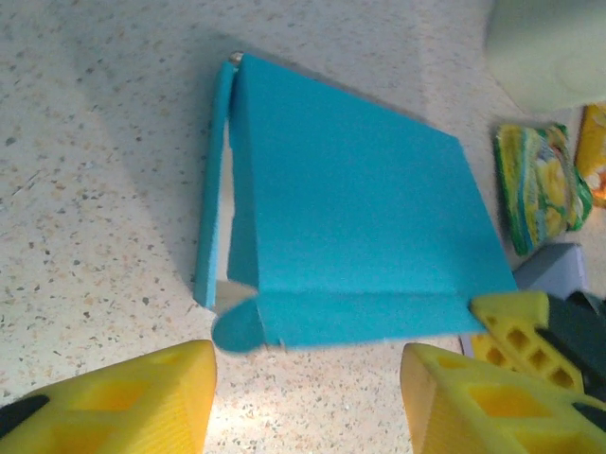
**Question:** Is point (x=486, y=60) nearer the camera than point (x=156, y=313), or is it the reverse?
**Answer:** point (x=156, y=313)

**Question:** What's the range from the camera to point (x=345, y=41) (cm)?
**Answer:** about 26.8 cm

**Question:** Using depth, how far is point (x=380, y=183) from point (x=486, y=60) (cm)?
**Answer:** about 25.5 cm

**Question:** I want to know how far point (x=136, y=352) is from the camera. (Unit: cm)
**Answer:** about 19.4 cm

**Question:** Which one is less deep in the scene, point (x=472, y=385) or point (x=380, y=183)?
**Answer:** point (x=472, y=385)

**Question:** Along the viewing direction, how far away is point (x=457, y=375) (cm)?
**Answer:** about 7.1 cm

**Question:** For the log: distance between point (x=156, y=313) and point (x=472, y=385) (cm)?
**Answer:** about 17.3 cm

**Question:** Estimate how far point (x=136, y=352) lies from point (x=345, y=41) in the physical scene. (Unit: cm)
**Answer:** about 24.6 cm

